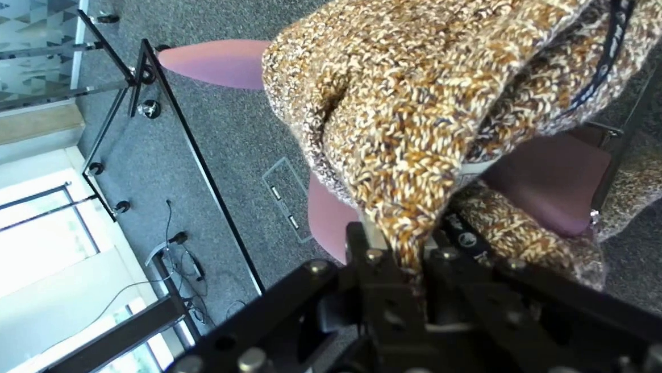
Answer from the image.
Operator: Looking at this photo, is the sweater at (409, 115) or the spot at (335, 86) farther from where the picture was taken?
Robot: spot at (335, 86)
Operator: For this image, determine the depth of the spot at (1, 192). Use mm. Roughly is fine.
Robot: 3240
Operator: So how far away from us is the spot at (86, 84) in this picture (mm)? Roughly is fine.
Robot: 2855
